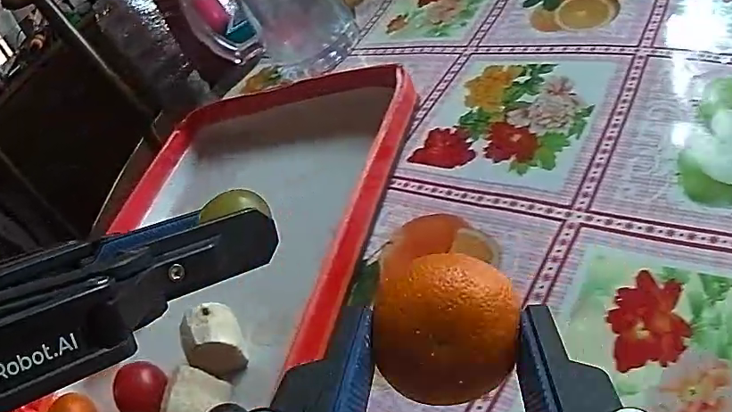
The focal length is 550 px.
> Facing the same way as the lens, would the red tomato at pixel (142, 383) be off to your right or left?
A: right B: left
B
> Is it wrong to say that the red tomato at pixel (142, 383) sits right of the orange at pixel (444, 322) from the camera's point of view?
A: yes B: no
A
> If a function returns true when its first argument is farther from the camera, does `check(the red tomato at pixel (142, 383), the orange at pixel (444, 322))` return true?
A: yes B: no
A
